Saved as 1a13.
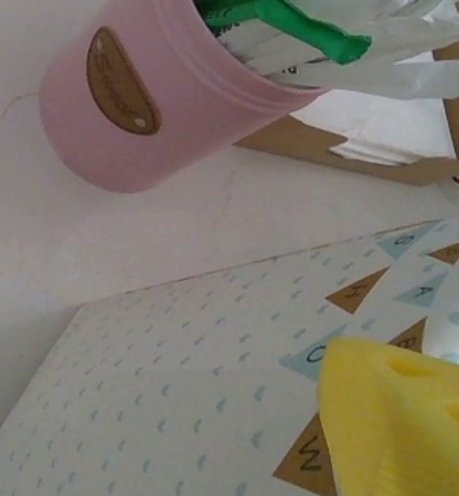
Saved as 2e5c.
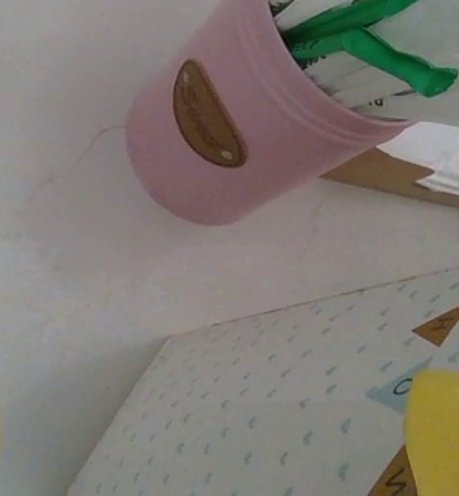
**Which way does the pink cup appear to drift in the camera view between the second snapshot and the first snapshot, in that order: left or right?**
left

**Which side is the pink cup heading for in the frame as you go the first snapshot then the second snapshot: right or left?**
right

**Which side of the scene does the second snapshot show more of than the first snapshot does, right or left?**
left

